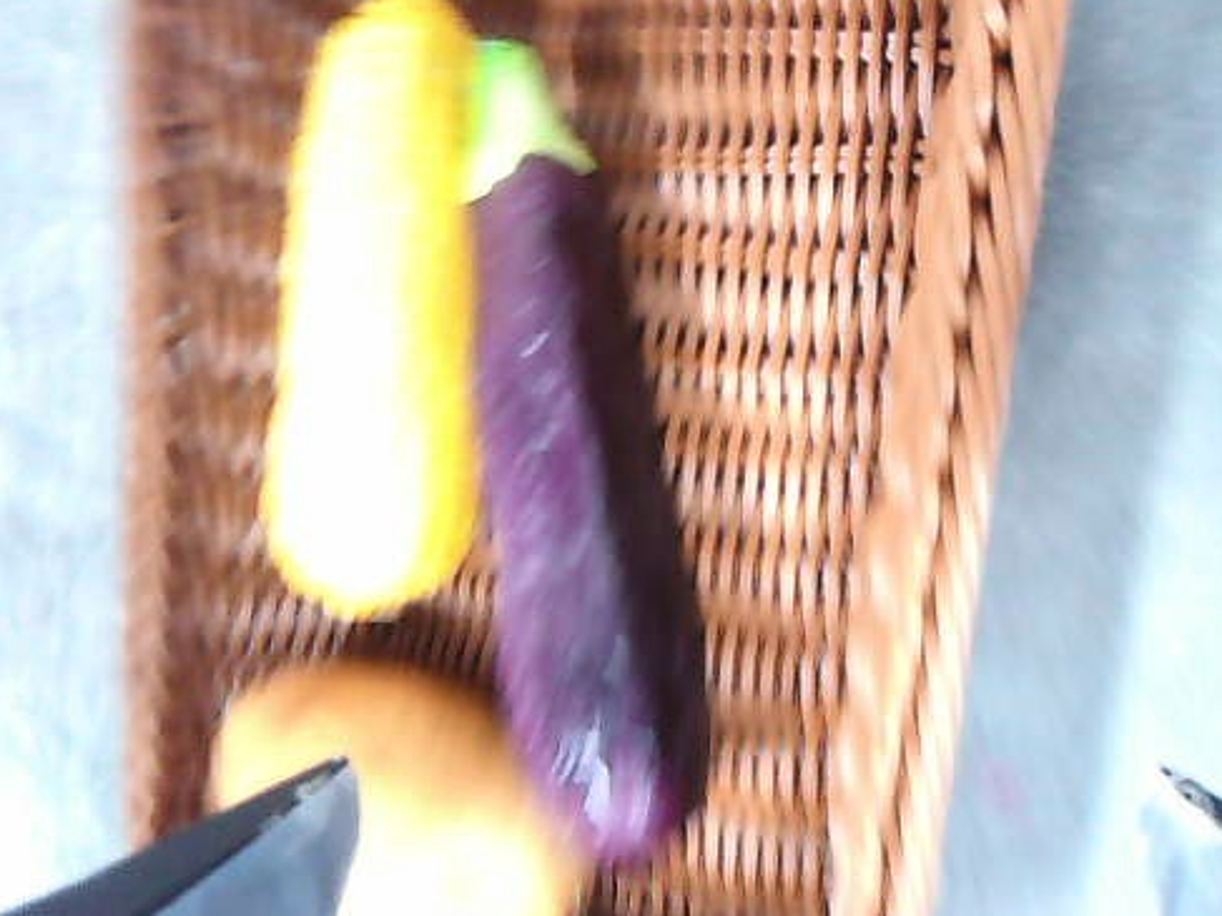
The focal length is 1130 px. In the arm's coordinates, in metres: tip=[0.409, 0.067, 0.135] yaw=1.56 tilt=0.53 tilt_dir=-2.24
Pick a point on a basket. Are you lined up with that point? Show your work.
Basket: pixel (821, 141)
Spot straight below the gripper: (921, 709)
Gap right in the image ≈ -0.036 m
Gap up in the image ≈ 0.109 m
Image right, in the arm's axes = (cos(yaw), sin(yaw)) = (cos(1.56), sin(1.56)) = (0.011, 1.000)
Image up, in the arm's axes = (-sin(yaw), cos(yaw)) = (-1.000, 0.011)
Move = gap right * image right + gap up * image up = -0.036 * (0.011, 1.000) + 0.109 * (-1.000, 0.011) = (-0.109, -0.035) m
New position = tip + move = (0.409, 0.067) + (-0.109, -0.035) = (0.300, 0.032) m
Length of the move = sqrt((-0.109)^2 + (-0.035)^2) = 0.114 m
Lined up (within 0.02 m)? 0.114 >= 0.02, so no
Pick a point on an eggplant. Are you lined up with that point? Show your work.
Eggplant: pixel (598, 623)
Spot straight below the gripper: (921, 709)
Gap right in the image ≈ -0.070 m
Gap up in the image ≈ 0.010 m
Image right, in the arm's axes = (cos(yaw), sin(yaw)) = (cos(1.56), sin(1.56)) = (0.011, 1.000)
Image up, in the arm's axes = (-sin(yaw), cos(yaw)) = (-1.000, 0.011)
Move = gap right * image right + gap up * image up = -0.070 * (0.011, 1.000) + 0.010 * (-1.000, 0.011) = (-0.011, -0.070) m
New position = tip + move = (0.409, 0.067) + (-0.011, -0.070) = (0.398, -0.003) m
Length of the move = sqrt((-0.011)^2 + (-0.070)^2) = 0.071 m
Lined up (within 0.02 m)? 0.071 >= 0.02, so no
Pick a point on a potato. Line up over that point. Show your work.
Potato: pixel (465, 887)
Spot straight below the gripper: (921, 709)
Gap right in the image ≈ -0.102 m
Gap up in the image ≈ -0.048 m
Image right, in the arm's axes = (cos(yaw), sin(yaw)) = (cos(1.56), sin(1.56)) = (0.011, 1.000)
Image up, in the arm's axes = (-sin(yaw), cos(yaw)) = (-1.000, 0.011)
Move = gap right * image right + gap up * image up = -0.102 * (0.011, 1.000) + (-0.048) * (-1.000, 0.011) = (0.047, -0.103) m
New position = tip + move = (0.409, 0.067) + (0.047, -0.103) = (0.456, -0.036) m
Length of the move = sqrt(0.047^2 + (-0.103)^2) = 0.113 m
Lined up to begin with (within 0.02 m)? 0.113 >= 0.02, so no
